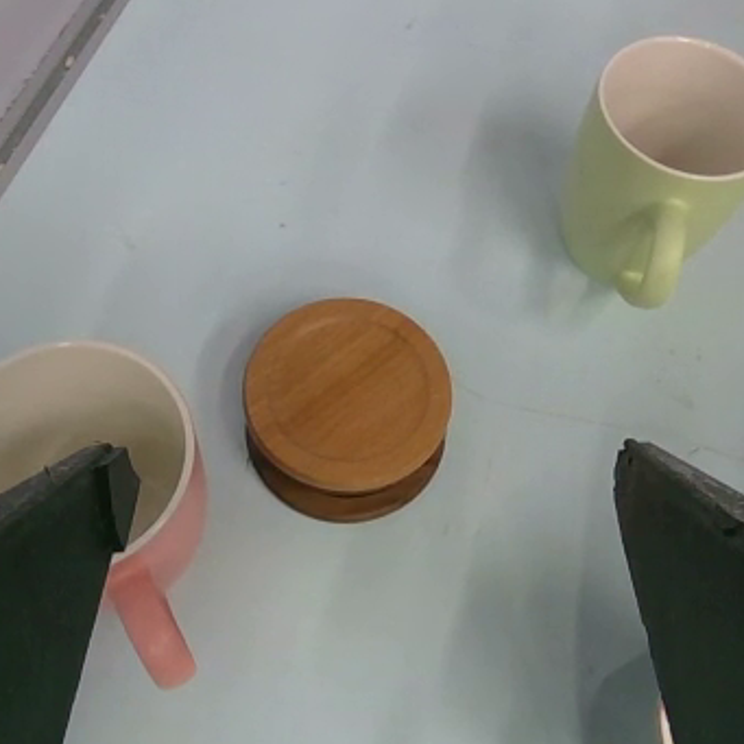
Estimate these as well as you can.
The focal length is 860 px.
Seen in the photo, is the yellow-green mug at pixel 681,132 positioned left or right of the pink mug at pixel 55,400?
right
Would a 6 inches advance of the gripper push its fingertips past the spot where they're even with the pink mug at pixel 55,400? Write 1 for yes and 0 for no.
1
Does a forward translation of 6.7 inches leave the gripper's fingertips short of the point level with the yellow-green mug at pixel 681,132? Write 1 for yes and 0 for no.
1
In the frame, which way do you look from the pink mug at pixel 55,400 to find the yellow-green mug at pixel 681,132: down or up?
up
